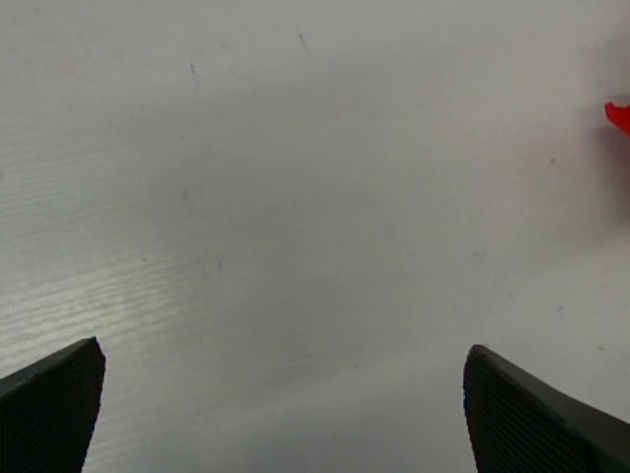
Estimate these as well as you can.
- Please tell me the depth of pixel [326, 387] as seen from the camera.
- Somewhere near 31.8 cm.
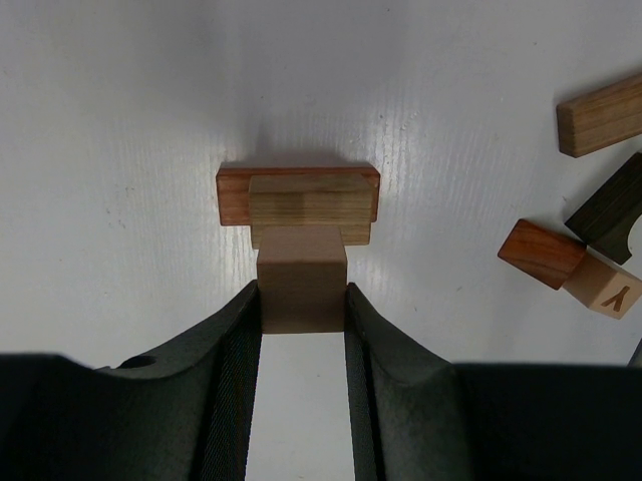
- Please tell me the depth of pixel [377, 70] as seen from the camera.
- Somewhere near 20.5 cm.
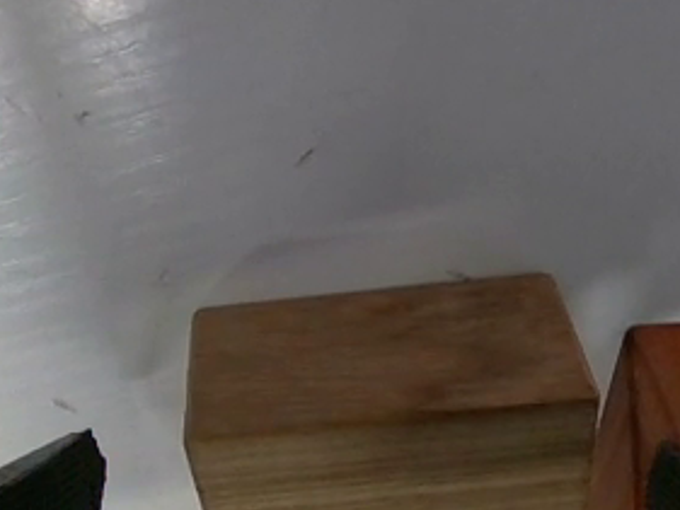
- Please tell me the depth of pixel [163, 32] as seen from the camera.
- Somewhere near 12.8 cm.
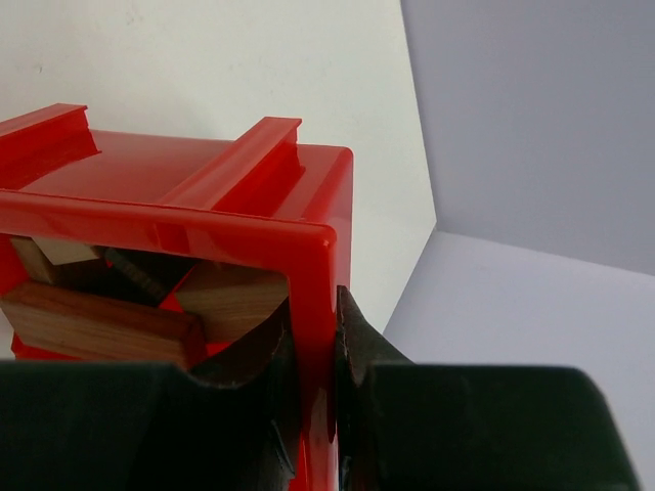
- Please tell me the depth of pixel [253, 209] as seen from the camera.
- Somewhere near 11.4 cm.
